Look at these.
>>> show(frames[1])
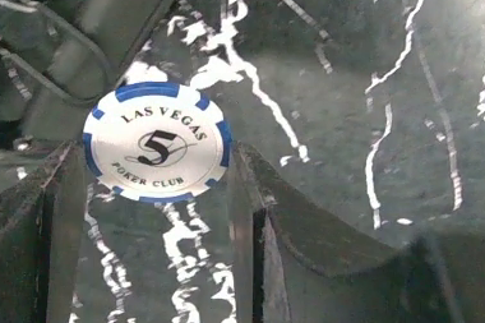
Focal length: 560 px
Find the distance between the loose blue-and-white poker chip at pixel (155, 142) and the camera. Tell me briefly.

Depth: 143 millimeters.

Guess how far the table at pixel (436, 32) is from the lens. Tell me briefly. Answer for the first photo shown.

It's 170 millimeters away.

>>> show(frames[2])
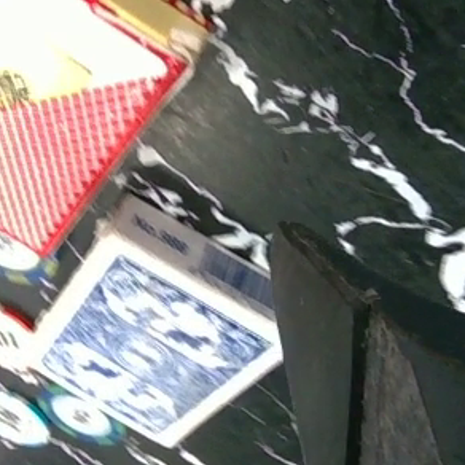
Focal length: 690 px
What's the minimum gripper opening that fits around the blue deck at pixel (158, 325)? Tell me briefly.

Roughly 67 millimeters.

